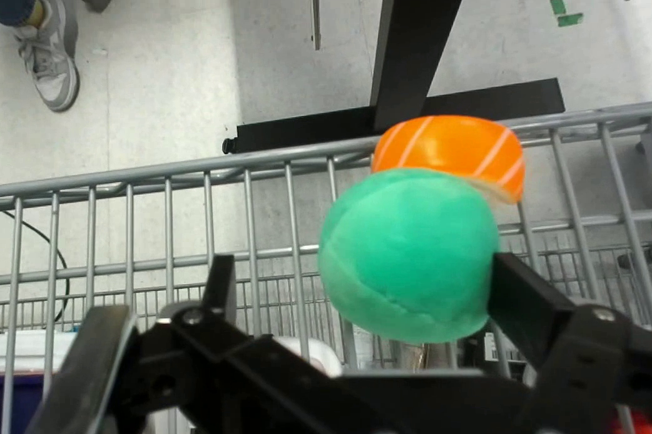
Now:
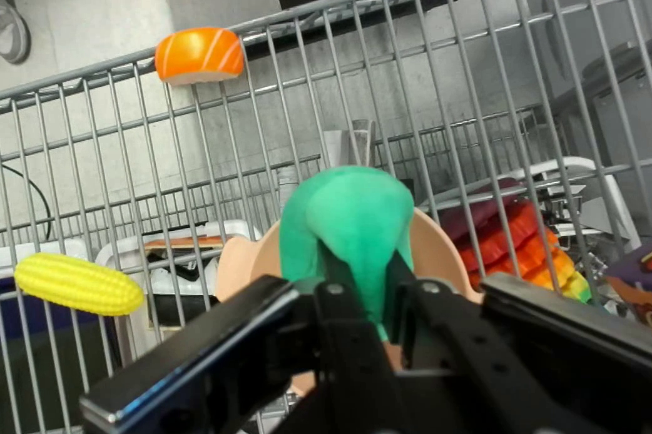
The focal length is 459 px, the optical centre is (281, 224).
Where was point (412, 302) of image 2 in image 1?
on the gripper
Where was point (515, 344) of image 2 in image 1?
on the gripper
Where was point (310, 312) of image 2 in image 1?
on the gripper
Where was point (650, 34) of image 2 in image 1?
out of view
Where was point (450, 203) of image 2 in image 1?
hidden
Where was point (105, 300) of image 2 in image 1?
out of view
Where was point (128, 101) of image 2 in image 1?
hidden
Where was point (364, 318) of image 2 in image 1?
on the gripper
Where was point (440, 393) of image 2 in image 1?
on the gripper
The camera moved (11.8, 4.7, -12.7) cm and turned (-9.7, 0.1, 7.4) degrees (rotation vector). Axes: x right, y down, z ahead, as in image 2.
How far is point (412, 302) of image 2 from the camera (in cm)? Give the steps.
Same point in image 1: it moves with the camera, so can't triangulate
Estimated depth ≈ 12.3 cm
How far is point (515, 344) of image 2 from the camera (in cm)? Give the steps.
Same point in image 1: it moves with the camera, so can't triangulate
Estimated depth ≈ 11.5 cm
